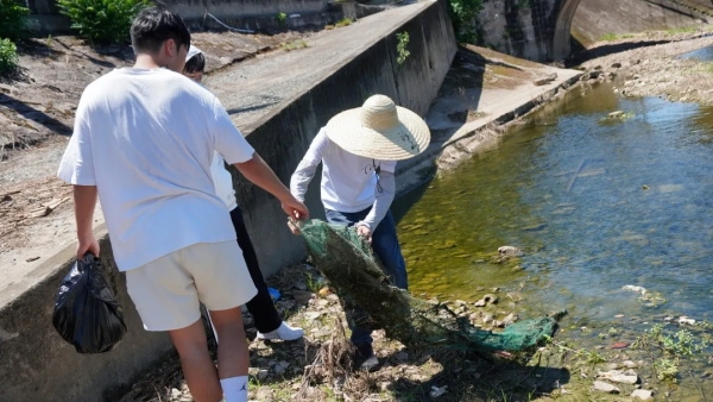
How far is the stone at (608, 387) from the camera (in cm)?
435.9
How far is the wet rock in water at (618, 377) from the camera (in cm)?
446.9
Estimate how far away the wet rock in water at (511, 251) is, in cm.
728.1
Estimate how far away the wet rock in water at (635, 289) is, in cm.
592.2
